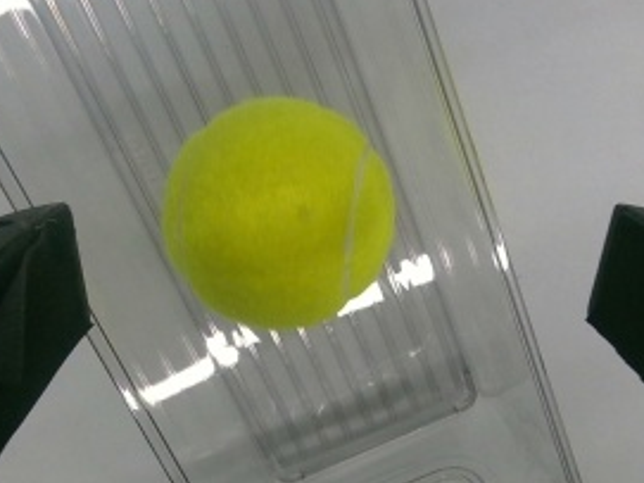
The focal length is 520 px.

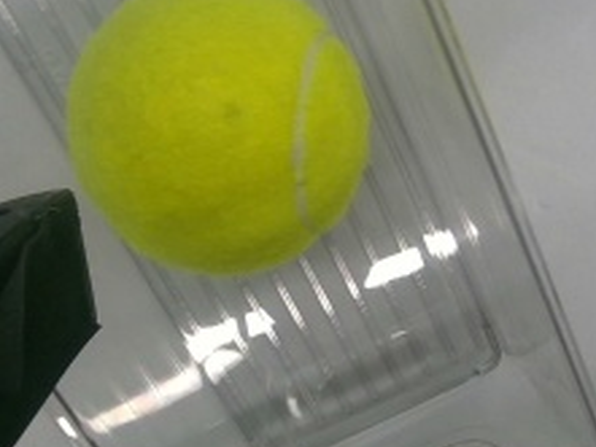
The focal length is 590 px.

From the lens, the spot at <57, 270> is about 8.2 cm away.
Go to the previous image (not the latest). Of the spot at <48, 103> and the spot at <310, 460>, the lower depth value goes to the spot at <48, 103>.
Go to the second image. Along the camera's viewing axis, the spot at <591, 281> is 19.0 cm out.
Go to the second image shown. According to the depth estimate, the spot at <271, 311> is 18.9 cm from the camera.
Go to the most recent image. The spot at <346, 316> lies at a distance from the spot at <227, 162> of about 9.4 cm.
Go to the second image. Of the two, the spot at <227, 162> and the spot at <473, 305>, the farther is the spot at <473, 305>.
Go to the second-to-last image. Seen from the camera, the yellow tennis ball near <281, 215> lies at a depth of 12.3 cm.
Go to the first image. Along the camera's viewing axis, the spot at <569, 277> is 20.9 cm out.
